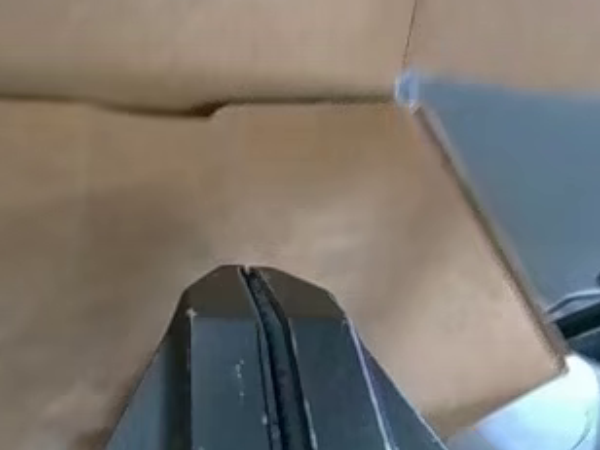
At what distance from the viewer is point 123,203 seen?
0.109 metres

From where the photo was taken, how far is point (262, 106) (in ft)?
0.453

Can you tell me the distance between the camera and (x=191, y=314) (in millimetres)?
77

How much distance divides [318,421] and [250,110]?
0.078m

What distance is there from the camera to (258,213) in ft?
0.393

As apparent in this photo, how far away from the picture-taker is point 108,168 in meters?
0.111

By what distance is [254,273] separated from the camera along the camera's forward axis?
89 mm

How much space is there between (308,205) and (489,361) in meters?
0.038

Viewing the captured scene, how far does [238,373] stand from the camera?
2.74 inches

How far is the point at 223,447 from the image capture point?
0.062 m

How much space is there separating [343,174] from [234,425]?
0.253ft

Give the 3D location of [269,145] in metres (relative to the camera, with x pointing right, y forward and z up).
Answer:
(-0.005, 0.131, 0.014)

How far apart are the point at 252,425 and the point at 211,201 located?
0.185 feet

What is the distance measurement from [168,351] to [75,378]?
0.022 metres

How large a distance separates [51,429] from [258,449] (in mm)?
34

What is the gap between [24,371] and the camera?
0.088m

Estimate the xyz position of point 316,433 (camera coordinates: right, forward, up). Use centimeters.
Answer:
(0.1, 6.7, -1.8)

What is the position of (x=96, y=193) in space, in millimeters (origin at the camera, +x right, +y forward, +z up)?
(-29, 108, 5)
